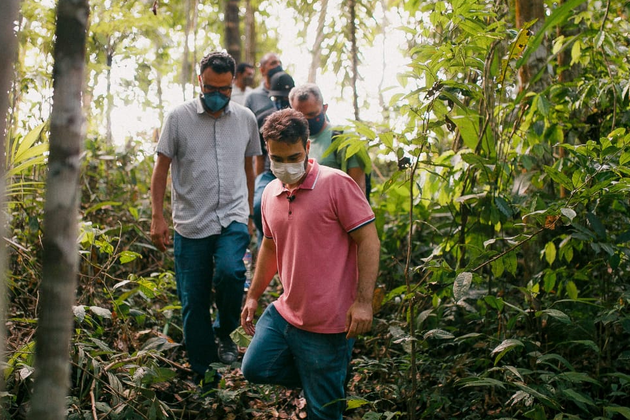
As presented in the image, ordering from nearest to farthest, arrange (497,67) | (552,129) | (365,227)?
(365,227), (497,67), (552,129)

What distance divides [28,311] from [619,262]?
403 cm

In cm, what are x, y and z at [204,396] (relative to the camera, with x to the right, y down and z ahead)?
(-74, 124, 399)

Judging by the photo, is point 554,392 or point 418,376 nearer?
point 554,392

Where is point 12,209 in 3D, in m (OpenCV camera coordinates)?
(-2.56, 0.00, 4.98)

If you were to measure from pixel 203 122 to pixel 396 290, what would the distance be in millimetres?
1933

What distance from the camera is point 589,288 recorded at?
430 centimetres

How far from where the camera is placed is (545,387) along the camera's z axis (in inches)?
122

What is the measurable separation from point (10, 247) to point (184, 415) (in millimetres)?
1741

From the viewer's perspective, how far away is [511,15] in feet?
21.4

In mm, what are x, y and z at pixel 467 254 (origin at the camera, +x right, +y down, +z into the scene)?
(1040, 304, 4160)

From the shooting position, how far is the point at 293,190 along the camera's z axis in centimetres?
311

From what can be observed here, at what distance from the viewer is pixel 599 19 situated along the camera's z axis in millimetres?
5104

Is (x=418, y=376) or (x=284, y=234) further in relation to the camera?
(x=418, y=376)

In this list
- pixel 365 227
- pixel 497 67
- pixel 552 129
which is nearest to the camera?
pixel 365 227

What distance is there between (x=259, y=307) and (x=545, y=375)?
9.58 ft

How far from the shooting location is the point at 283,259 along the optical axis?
3.16 m

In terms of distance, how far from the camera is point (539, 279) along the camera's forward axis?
3.92m

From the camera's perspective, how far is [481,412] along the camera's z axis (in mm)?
3740

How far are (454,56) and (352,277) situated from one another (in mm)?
1257

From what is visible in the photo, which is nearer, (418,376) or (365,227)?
(365,227)

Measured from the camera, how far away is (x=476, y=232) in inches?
152

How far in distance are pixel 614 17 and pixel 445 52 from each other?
3.05 metres
